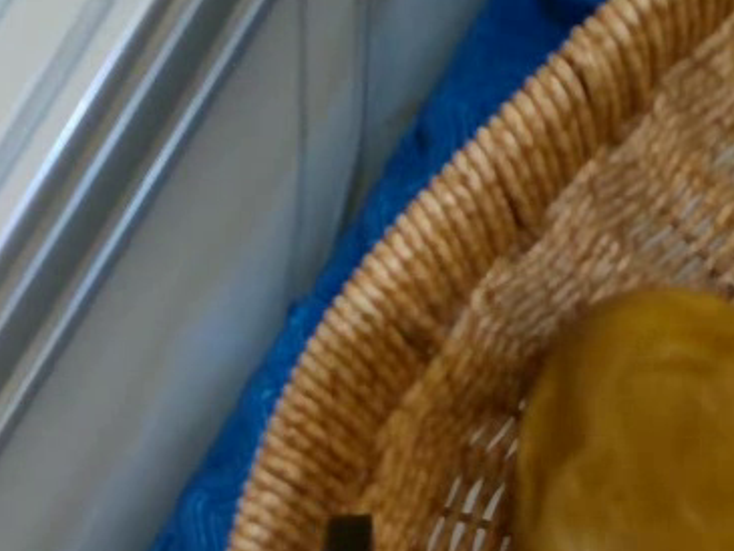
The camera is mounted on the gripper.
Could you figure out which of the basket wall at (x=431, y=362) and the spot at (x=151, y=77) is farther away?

The spot at (x=151, y=77) is the more distant one.

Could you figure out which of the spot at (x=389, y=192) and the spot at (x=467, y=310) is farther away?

The spot at (x=389, y=192) is the more distant one.

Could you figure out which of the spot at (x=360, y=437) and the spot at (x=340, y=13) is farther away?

The spot at (x=340, y=13) is the more distant one.

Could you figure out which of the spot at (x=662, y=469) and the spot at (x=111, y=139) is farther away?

The spot at (x=111, y=139) is the more distant one.

